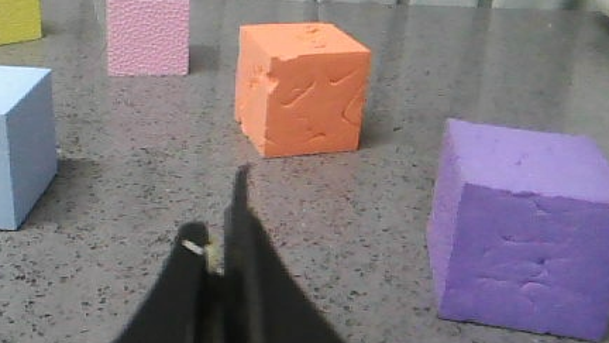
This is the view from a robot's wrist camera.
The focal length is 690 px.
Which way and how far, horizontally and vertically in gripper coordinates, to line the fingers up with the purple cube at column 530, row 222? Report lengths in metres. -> It's 0.111m to the right and 0.063m down in the gripper's frame.
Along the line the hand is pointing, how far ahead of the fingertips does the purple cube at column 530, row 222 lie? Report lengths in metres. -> 0.119m.
